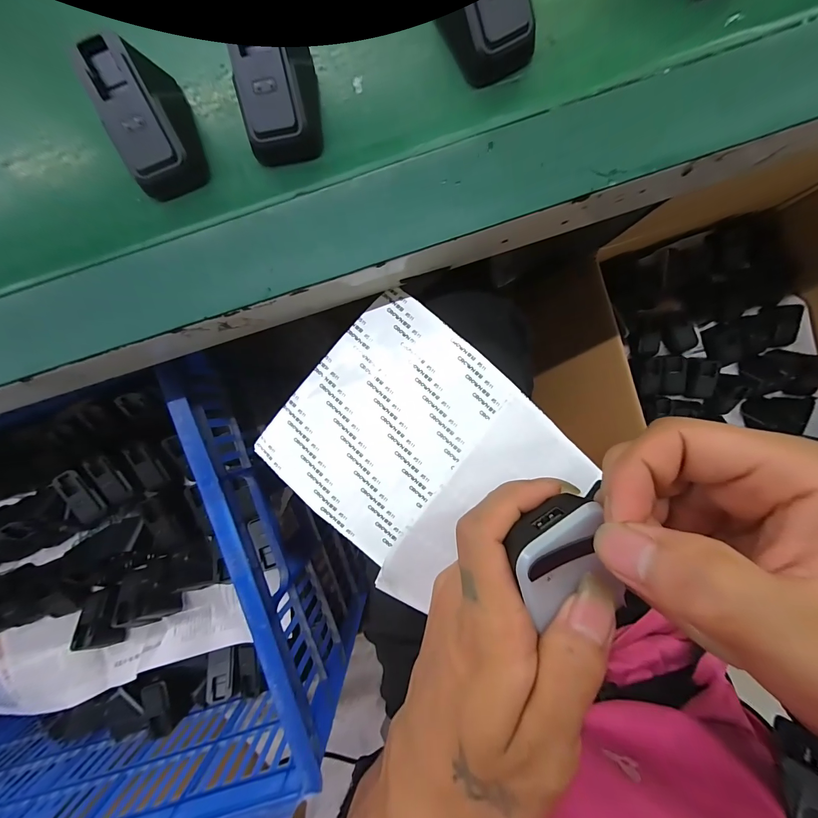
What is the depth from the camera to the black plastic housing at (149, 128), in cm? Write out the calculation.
Opposite edges: (104, 33), (186, 194)
Actual span parallel to the image plane ≈ 10.4 cm
Apparent span = √((186 − 104)² + (194 − 33)²) = 181 px
Focal length ≈ 350 px
Depth = focal length × actual span ÷ apparent span = 350 × 10.4 ÷ 181 = 20.1 cm
